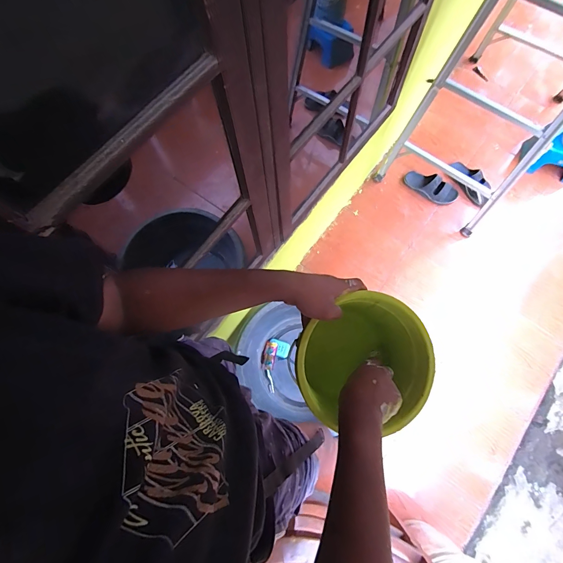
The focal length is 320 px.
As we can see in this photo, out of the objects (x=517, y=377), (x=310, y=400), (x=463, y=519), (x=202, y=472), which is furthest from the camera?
(x=517, y=377)

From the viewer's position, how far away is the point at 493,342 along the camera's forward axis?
63.42 inches

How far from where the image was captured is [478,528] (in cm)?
131.0

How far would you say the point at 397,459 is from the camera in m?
1.46

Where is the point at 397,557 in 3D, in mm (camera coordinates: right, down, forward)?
(295, 704, 813)

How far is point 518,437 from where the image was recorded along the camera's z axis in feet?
4.63

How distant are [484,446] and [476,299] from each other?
0.70 meters

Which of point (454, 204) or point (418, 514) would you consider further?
point (454, 204)

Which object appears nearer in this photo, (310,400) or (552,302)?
(310,400)

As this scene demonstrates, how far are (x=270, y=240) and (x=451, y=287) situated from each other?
3.621 feet

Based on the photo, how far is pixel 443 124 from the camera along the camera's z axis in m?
1.89

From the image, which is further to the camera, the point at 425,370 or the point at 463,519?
the point at 463,519

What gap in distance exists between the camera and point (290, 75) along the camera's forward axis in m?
1.58

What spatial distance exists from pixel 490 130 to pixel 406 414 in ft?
6.76

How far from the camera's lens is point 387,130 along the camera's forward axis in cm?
159.7

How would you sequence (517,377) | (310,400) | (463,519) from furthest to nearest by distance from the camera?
(517,377) > (463,519) > (310,400)

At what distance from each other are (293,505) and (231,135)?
26.01 inches

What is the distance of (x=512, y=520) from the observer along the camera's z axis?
1.33 m

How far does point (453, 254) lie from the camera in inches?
66.64

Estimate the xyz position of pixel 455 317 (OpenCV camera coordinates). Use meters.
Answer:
(0.876, 0.181, 1.605)

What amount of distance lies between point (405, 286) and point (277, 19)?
1.38 meters

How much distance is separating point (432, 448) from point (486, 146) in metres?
1.70

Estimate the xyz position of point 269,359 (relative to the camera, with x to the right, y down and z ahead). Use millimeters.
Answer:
(-53, 356, 1449)
